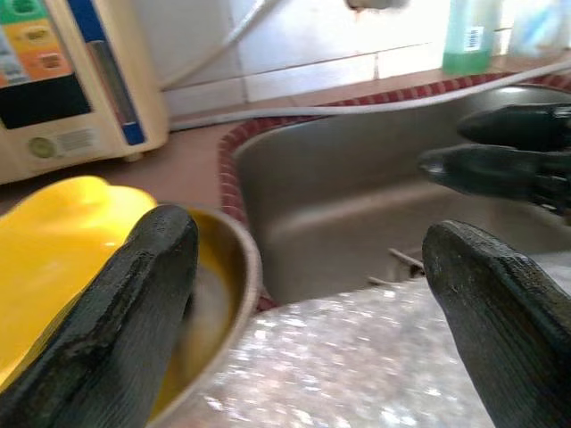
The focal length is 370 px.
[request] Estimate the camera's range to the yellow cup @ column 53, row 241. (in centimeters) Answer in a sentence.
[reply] The yellow cup @ column 53, row 241 has a depth from the camera of 19.8 cm.
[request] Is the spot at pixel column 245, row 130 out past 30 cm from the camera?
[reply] Yep
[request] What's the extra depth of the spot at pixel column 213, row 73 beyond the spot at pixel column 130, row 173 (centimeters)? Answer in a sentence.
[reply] The offset in depth of the spot at pixel column 213, row 73 relative to the spot at pixel column 130, row 173 is 11.4 cm.
